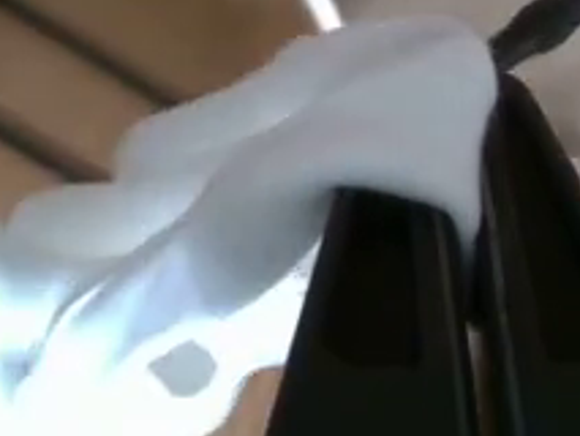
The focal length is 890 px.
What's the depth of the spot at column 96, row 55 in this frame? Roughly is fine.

128 centimeters.

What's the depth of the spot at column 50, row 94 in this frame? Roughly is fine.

125 centimeters.

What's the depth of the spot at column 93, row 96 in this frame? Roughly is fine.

127 centimeters.

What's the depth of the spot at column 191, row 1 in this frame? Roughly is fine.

134 centimeters.

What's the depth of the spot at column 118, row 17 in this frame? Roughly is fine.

130 centimeters.

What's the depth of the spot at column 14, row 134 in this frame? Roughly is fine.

123 centimeters.

